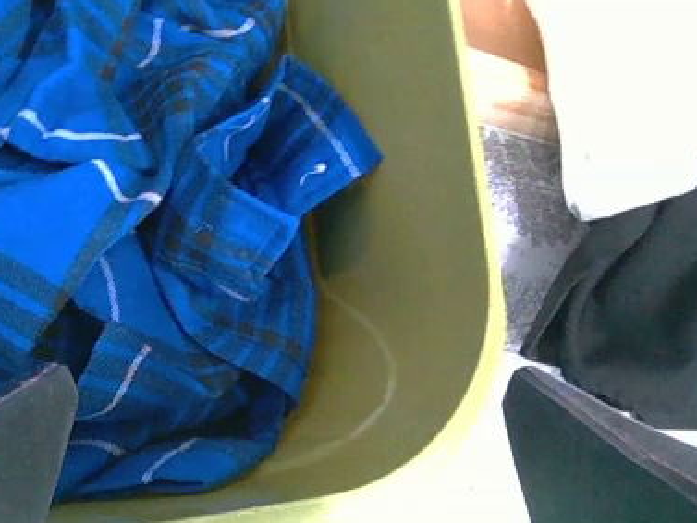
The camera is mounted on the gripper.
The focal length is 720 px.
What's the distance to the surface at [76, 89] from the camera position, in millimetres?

253 mm

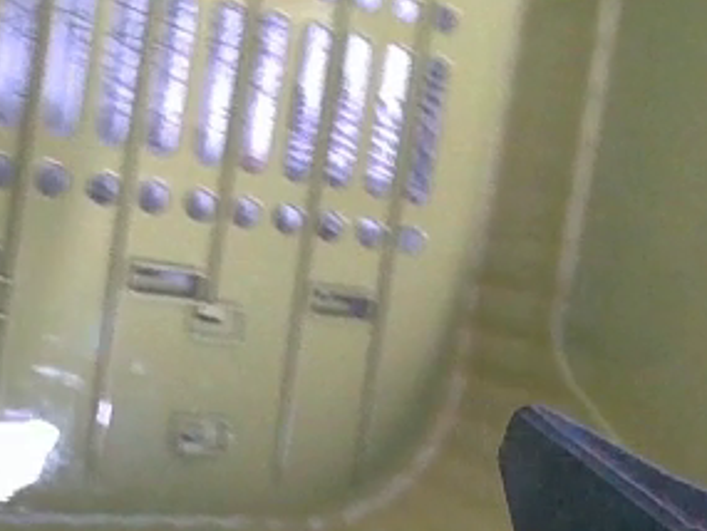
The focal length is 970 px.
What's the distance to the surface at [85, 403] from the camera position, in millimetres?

287 mm

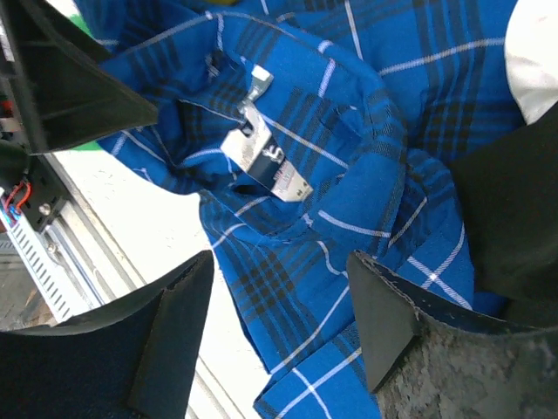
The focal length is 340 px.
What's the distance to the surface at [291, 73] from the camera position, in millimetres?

230 mm

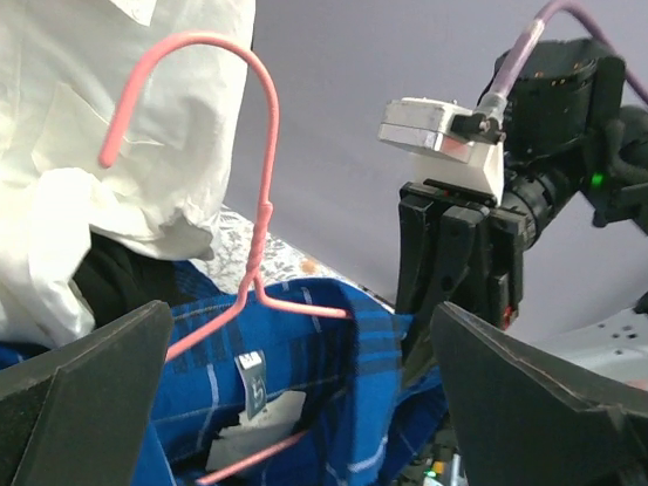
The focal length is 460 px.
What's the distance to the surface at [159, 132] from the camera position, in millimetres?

434 mm

